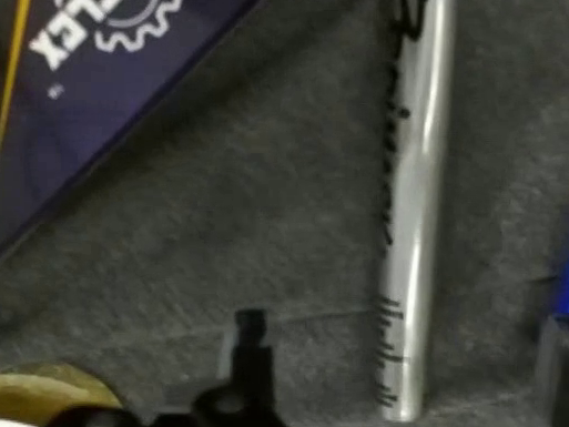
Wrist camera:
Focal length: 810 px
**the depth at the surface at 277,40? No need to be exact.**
The camera is 8 inches from the surface at 277,40.

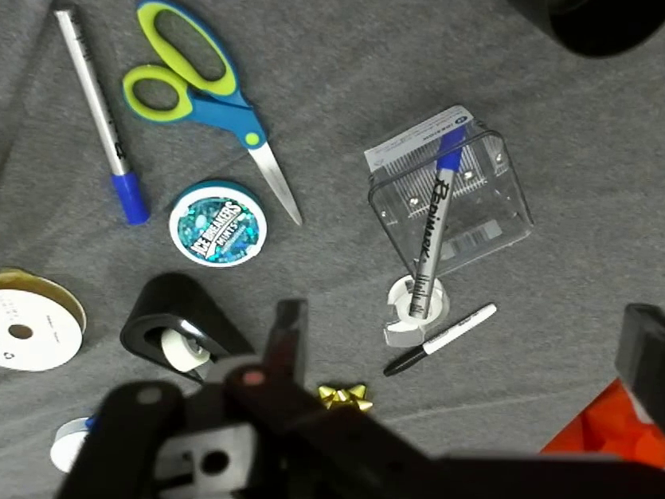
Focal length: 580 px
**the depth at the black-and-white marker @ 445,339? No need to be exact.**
The camera is 24 inches from the black-and-white marker @ 445,339.

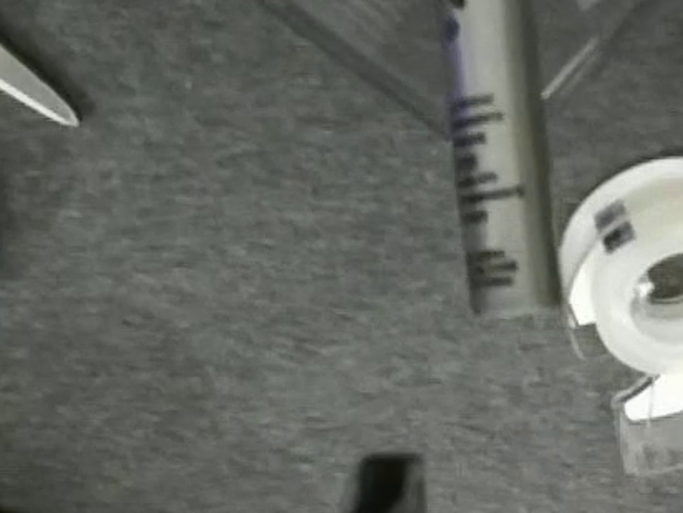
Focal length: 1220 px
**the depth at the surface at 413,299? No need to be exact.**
The camera is 12 inches from the surface at 413,299.

